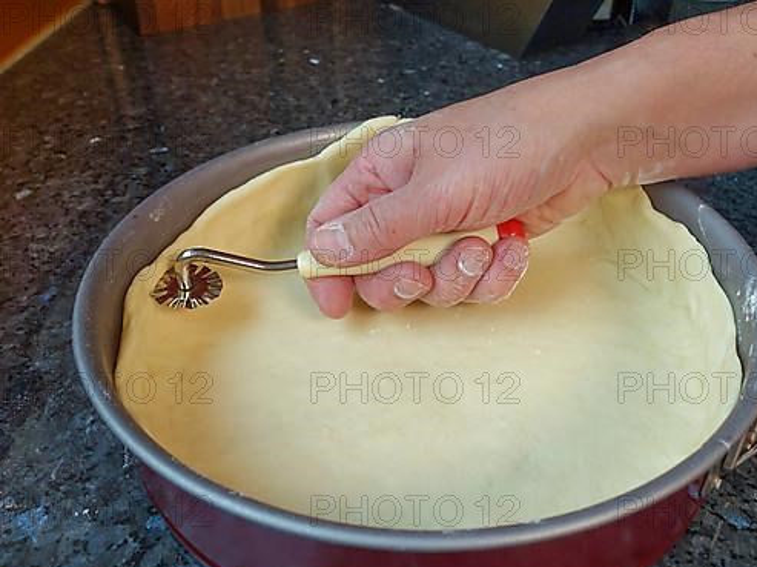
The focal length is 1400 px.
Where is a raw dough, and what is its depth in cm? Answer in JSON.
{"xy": [435, 372], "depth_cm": 57.5}
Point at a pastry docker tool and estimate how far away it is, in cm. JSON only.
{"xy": [209, 285], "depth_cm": 59.4}
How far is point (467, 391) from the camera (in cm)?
56.6
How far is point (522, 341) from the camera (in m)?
0.590
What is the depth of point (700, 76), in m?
0.561
